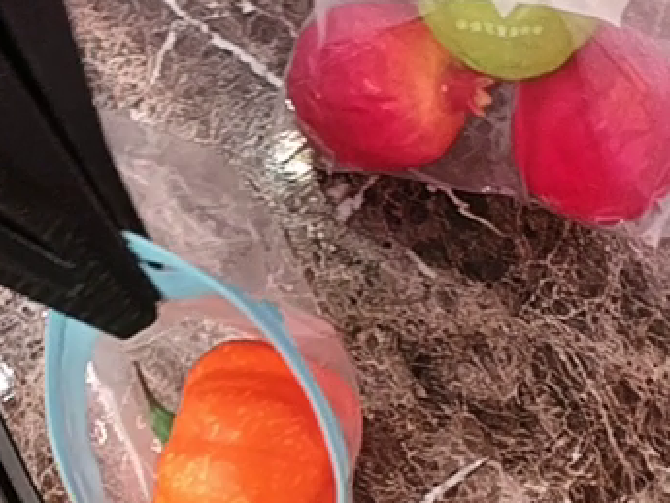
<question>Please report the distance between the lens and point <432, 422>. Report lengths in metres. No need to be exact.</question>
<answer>Roughly 0.27 m.</answer>
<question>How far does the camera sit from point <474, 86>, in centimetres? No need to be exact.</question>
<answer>Roughly 23 cm.</answer>
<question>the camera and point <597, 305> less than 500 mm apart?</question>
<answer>Yes.</answer>
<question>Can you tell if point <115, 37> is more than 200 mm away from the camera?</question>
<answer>Yes.</answer>
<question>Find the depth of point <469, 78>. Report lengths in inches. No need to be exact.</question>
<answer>Roughly 9 in.</answer>
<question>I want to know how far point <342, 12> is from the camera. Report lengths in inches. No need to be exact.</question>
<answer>Roughly 9 in.</answer>
